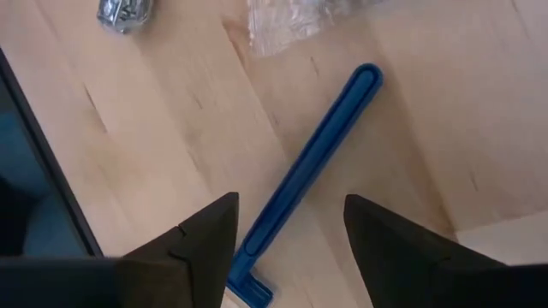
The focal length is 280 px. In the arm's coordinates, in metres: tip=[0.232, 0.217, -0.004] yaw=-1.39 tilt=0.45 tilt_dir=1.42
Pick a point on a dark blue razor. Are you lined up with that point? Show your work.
Dark blue razor: pixel (309, 167)
Where the gripper would land: (298, 203)
Error right in the picture: about 0.005 m
Error up in the picture: about 0.015 m
Picture right, in the arm's axes = (cos(yaw), sin(yaw)) = (cos(-1.39), sin(-1.39)) = (0.180, -0.984)
Picture up, in the arm's axes = (-sin(yaw), cos(yaw)) = (0.984, 0.180)
Move = error right * picture right + error up * picture up = 0.005 * (0.180, -0.984) + 0.015 * (0.984, 0.180) = (0.016, -0.002) m
Goal = tip + move = (0.232, 0.217) + (0.016, -0.002) = (0.248, 0.215) m
Length of the move = sqrt(0.016^2 + (-0.002)^2) = 0.016 m
Lined up (within 0.02 m)? 0.016 < 0.02, so yes
